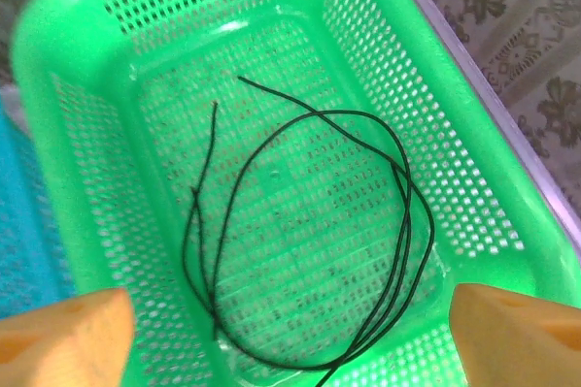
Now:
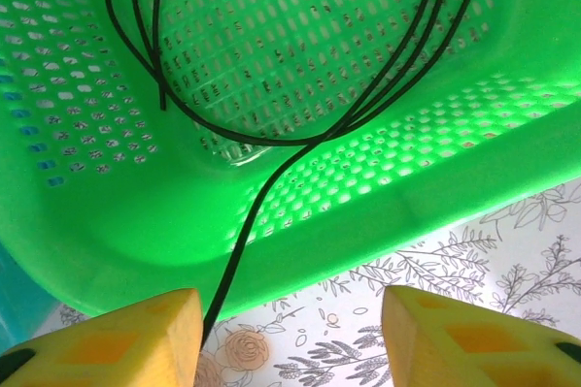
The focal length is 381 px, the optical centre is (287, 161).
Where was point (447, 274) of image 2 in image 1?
out of view
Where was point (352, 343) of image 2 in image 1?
out of view
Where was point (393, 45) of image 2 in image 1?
[376, 298]
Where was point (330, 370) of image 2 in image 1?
out of view
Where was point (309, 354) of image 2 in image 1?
out of view
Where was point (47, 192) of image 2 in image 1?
out of view
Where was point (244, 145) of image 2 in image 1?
[273, 368]
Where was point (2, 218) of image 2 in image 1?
out of view
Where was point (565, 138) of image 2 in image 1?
out of view
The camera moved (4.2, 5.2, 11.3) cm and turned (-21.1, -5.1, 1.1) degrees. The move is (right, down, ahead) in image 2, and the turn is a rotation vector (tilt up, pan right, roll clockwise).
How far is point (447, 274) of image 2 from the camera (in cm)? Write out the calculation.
Same point in image 1: out of view, so can't triangulate
Depth ≈ 20.6 cm
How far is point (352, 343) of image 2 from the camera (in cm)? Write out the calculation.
Same point in image 1: out of view, so can't triangulate
Depth ≈ 21.8 cm
